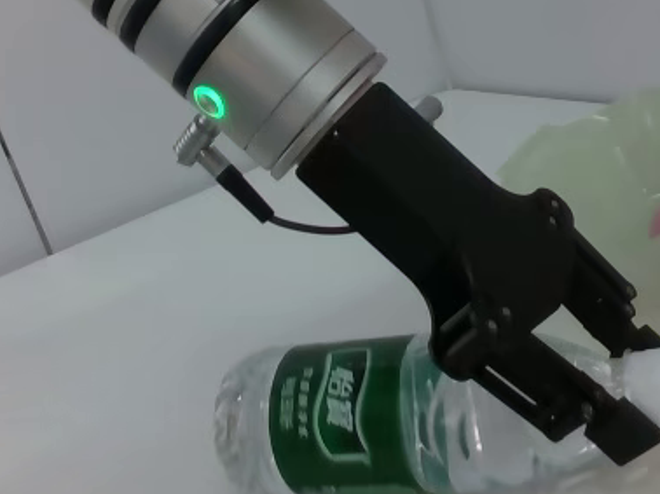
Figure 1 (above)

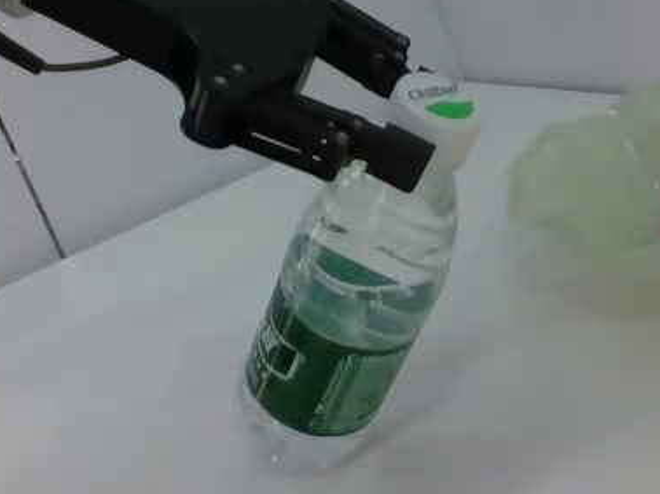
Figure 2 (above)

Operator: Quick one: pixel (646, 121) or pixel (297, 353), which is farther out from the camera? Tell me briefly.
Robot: Looks like pixel (646, 121).
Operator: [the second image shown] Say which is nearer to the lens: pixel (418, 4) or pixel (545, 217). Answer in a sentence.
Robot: Pixel (545, 217) is nearer.
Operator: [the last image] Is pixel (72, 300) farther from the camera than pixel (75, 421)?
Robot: yes
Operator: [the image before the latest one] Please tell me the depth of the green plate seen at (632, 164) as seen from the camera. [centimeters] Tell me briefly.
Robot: Roughly 58.7 centimetres.
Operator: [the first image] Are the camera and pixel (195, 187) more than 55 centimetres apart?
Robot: yes
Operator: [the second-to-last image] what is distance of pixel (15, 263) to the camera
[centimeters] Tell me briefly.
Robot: 89.7 centimetres, roughly.
